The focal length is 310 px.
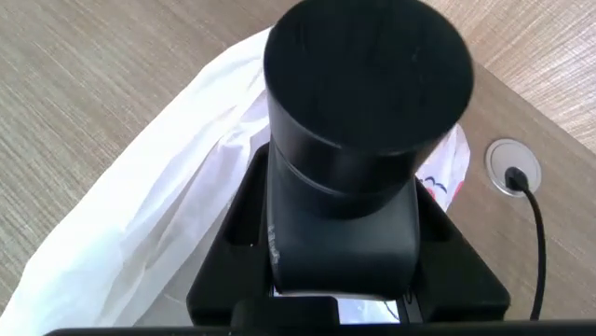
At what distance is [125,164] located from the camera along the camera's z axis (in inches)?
7.48

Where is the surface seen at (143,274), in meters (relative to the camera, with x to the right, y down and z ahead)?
(-0.103, 0.074, 0.201)

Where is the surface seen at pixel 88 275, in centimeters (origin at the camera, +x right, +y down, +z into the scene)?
(-12.1, 6.4, 17.3)

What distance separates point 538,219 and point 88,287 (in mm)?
328

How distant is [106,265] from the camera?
7.09 inches

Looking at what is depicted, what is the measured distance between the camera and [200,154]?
22.3cm

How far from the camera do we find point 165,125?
0.20m

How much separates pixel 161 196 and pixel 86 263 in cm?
5.7

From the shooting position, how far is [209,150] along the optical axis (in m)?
0.23

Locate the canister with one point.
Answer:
(367, 112)

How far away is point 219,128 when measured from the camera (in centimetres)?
22.7

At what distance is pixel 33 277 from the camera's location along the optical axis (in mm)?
158

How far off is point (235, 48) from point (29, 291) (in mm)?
191

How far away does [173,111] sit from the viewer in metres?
0.21

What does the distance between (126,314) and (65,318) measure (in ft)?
0.12
